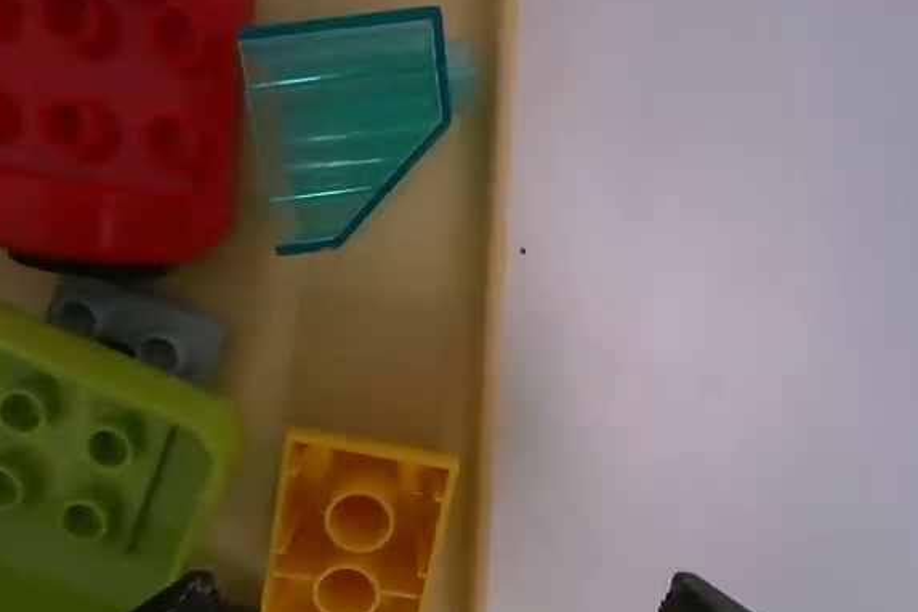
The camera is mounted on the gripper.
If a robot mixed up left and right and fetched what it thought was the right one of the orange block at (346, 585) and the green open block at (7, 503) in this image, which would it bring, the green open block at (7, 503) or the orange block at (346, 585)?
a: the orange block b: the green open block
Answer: b
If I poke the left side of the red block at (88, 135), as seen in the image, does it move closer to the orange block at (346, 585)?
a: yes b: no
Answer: a
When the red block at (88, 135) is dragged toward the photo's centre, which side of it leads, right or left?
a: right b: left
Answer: a
